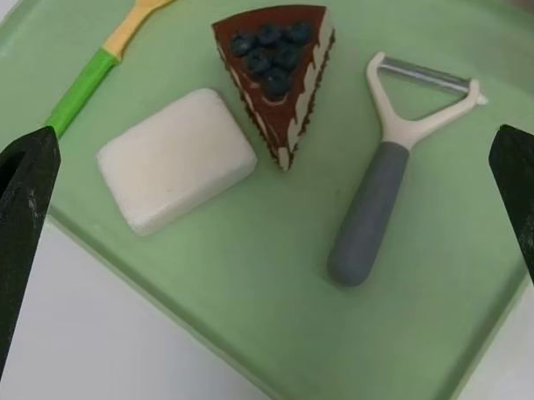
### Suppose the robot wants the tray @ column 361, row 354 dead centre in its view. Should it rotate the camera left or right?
Right

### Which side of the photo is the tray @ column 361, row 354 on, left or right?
Right

